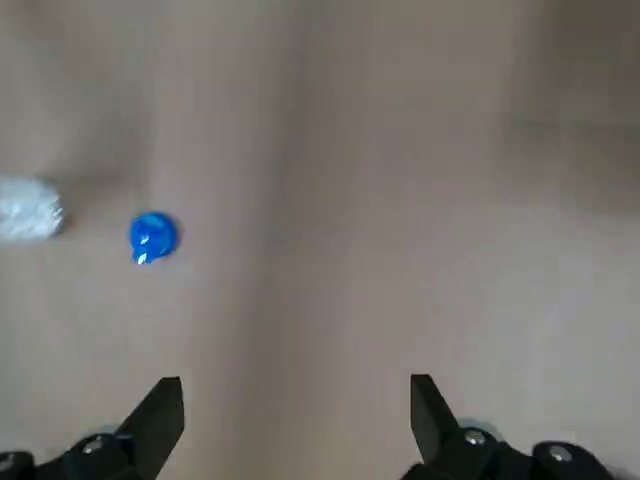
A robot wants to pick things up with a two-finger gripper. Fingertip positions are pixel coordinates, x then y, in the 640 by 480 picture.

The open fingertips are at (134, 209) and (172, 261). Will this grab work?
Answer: Yes

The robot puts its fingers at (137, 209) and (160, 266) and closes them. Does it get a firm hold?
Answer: Yes

